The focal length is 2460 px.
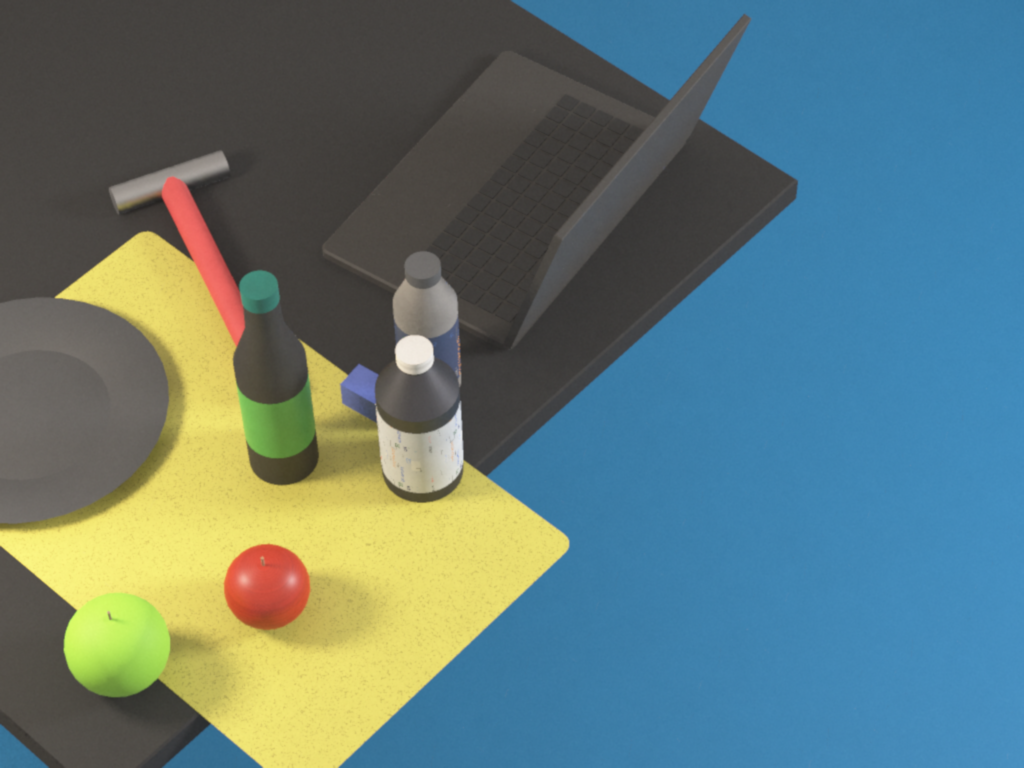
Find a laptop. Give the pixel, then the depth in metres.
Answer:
(519,188), 2.287 metres

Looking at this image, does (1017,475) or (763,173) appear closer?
(763,173)

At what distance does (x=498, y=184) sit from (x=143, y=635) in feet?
1.950

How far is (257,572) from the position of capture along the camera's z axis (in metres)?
1.970

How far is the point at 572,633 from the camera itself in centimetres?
281.8

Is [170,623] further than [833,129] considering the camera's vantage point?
No

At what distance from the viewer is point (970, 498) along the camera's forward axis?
2.924 m

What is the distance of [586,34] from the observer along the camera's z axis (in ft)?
11.180

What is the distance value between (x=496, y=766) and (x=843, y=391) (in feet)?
2.191

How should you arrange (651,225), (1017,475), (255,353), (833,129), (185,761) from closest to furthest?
(255,353) < (651,225) < (185,761) < (1017,475) < (833,129)

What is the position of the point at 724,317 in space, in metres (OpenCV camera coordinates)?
(0.267, -0.084, 3.098)

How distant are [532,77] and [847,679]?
828 mm

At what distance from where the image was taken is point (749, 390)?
9.931 feet

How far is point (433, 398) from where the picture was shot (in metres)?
1.993

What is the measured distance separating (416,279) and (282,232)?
279 millimetres

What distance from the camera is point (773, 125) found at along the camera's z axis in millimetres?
3298

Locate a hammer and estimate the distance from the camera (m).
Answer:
(190, 225), 2.247 m

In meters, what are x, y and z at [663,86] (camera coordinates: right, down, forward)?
(0.206, -0.404, 3.345)

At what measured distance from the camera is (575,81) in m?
2.371
